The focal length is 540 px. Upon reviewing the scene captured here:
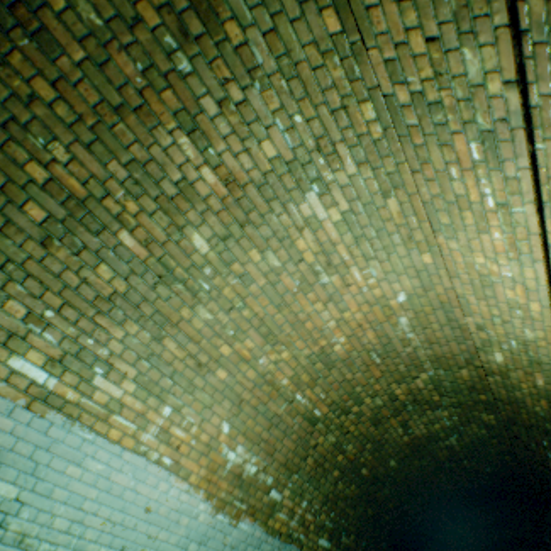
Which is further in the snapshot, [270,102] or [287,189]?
[287,189]

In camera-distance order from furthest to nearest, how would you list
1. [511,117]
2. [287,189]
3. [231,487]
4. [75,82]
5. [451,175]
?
[231,487]
[287,189]
[451,175]
[75,82]
[511,117]

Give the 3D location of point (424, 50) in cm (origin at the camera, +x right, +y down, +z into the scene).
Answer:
(83, -121, 306)

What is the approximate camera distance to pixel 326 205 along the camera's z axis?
4.36 metres

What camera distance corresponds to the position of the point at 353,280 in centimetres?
500

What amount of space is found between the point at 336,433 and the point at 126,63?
472 centimetres

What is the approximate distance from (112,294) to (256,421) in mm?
2228

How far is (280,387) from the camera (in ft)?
18.3

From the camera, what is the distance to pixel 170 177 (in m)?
3.94

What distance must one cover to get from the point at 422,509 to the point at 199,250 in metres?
7.08

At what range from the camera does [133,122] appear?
3.65 m

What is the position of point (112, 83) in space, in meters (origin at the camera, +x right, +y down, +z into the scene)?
(-0.96, -1.12, 3.48)

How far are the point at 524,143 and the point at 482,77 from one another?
19.8 inches

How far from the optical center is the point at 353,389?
6.18 m

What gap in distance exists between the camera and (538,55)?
9.47ft

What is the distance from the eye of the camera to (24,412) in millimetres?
3722

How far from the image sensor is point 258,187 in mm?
4176

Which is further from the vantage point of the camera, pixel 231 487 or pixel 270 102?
pixel 231 487

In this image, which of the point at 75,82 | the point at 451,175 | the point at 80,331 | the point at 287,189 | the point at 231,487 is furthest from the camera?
the point at 231,487

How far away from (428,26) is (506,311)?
8.83ft

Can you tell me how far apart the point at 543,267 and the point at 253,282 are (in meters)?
2.34

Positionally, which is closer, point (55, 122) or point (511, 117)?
point (511, 117)

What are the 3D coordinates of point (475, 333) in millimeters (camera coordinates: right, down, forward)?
(1999, 590, 5229)
